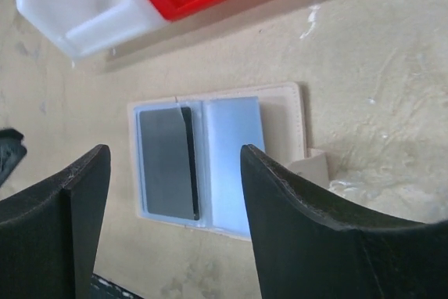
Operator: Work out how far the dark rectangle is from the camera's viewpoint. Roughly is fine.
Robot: 0.27 metres
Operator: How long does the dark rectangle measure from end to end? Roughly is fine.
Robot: 0.09 metres
